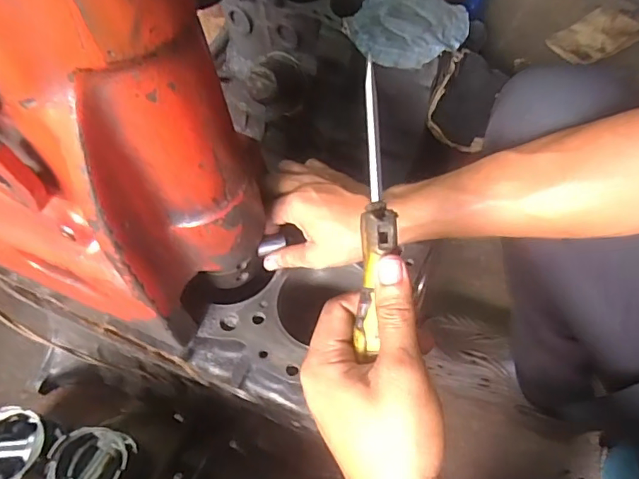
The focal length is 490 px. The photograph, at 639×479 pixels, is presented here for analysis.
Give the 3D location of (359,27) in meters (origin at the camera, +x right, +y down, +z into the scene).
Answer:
(0.061, -0.307, 0.717)

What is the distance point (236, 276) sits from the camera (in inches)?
18.28

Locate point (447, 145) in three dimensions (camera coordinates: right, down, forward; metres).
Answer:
(0.206, -0.148, 0.764)

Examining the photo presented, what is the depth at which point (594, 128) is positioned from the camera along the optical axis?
34.1 cm

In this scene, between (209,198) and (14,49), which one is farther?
(209,198)

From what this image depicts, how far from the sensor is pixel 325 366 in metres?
0.26

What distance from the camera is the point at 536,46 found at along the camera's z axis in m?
1.08

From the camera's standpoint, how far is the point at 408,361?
235 mm

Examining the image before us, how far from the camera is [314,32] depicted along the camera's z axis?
0.77 meters

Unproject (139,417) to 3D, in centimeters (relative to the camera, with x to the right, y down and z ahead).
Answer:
(-25.5, 25.8, 72.1)

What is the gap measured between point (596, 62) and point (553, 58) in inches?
3.65

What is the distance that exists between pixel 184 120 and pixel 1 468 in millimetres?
602

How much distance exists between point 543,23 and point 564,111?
0.88 meters

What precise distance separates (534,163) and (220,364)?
33.8cm

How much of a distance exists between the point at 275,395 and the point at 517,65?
3.051 ft

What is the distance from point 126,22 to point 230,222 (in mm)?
168

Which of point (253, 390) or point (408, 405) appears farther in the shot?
point (253, 390)

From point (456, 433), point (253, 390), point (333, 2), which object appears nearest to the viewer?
point (253, 390)

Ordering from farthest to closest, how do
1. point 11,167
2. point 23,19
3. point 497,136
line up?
point 497,136, point 11,167, point 23,19

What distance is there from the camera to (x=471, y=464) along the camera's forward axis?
0.65 metres

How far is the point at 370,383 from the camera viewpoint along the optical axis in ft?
0.80

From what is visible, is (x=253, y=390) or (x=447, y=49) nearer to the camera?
(x=253, y=390)

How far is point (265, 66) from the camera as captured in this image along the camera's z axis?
2.631ft
